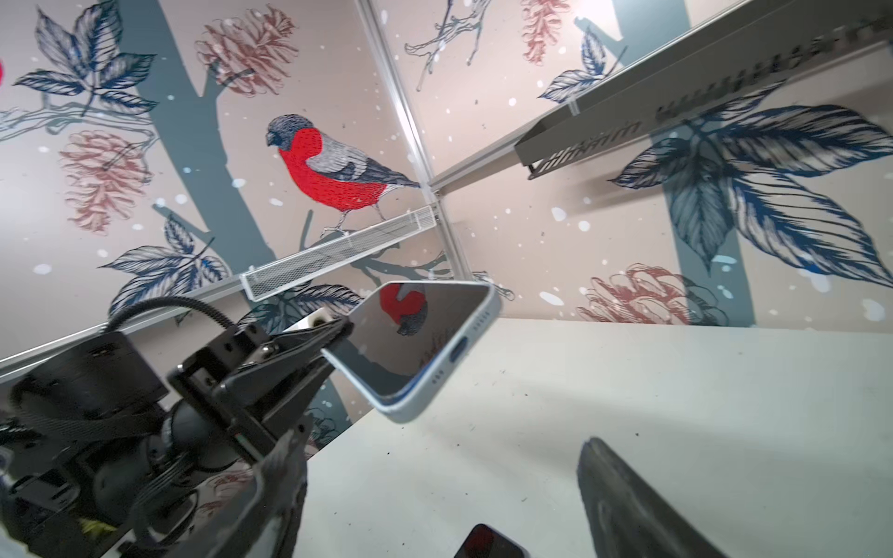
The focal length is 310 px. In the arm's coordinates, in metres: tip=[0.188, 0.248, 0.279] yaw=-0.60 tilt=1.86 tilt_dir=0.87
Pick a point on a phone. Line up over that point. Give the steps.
Phone: at (416, 326)
Where the gripper would land: below the picture
Error right in the picture ≈ -0.008 m
Error up in the picture ≈ 0.070 m
Picture right, in the arm's axes = (cos(yaw), sin(yaw)) = (cos(-0.60), sin(-0.60)) = (0.825, -0.565)
Picture up, in the arm's axes = (-sin(yaw), cos(yaw)) = (0.565, 0.825)
Move = error right × picture right + error up × picture up = -0.008 × (0.825, -0.565) + 0.070 × (0.565, 0.825) = (0.033, 0.062) m
Target = tip + move = (0.188, 0.248) + (0.033, 0.062) = (0.221, 0.310) m
Distance to move = √(0.033² + 0.062²) = 0.070 m
Already lined up (within 0.02 m)? 0.070 ≥ 0.02, so no
